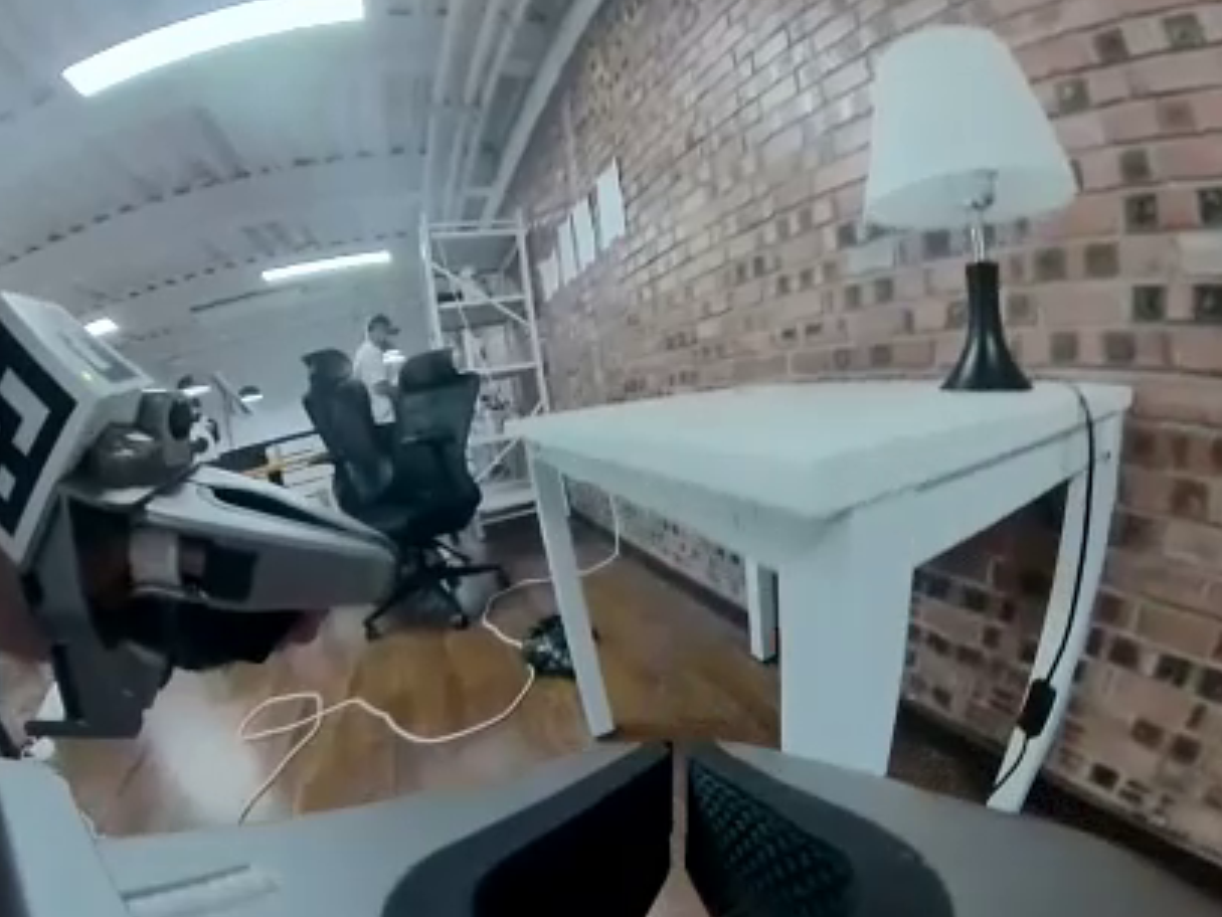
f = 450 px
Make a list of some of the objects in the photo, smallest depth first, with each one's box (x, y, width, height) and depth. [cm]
1. black office chair: [305, 350, 202, 286], 169.7 cm
2. white metal shelf: [419, 217, 130, 302], 245.0 cm

